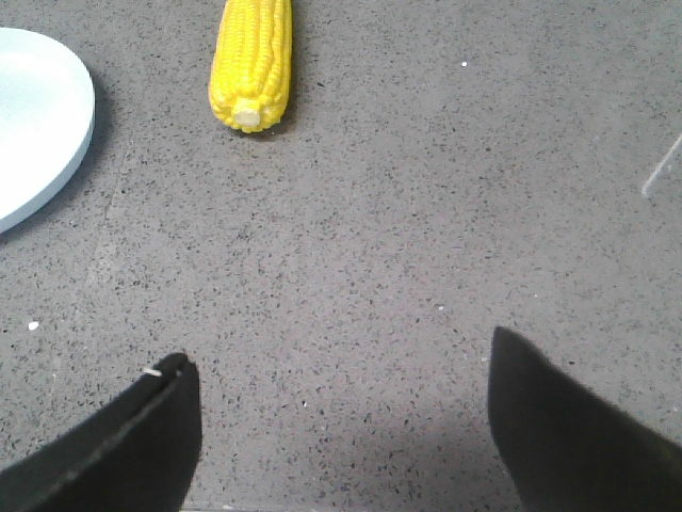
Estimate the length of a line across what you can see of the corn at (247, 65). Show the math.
Real span ≈ 4.9 cm
Edges: (212, 64), (290, 67)
Span in the image = √((290 - 212)² + (67 - 64)²) = 78 px
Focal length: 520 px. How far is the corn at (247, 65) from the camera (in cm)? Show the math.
Depth = focal length × real span / span in the image = 520 × 4.9 / 78 = 32.7 cm
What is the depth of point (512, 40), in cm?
39.9
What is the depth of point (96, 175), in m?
0.334
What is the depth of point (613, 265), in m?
0.301
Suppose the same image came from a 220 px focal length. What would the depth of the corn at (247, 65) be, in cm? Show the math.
Depth = focal length × real span / span in the image = 220 × 4.9 / 78 = 13.8 cm
